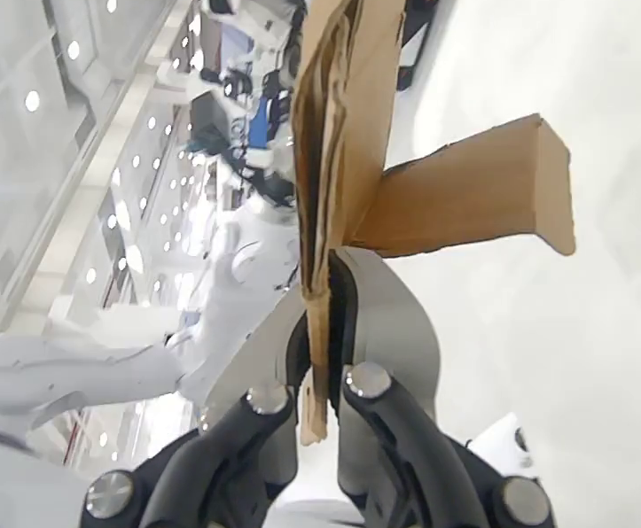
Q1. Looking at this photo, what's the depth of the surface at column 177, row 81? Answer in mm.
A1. 6444 mm

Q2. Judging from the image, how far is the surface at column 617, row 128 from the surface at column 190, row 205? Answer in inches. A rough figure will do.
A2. 258 in

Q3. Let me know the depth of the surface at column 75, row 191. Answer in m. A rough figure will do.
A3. 5.60 m

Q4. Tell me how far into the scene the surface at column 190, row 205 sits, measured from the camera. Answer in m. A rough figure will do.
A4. 6.43 m

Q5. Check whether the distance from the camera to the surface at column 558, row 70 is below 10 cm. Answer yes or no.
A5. No

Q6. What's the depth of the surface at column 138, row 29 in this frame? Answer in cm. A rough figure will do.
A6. 648 cm

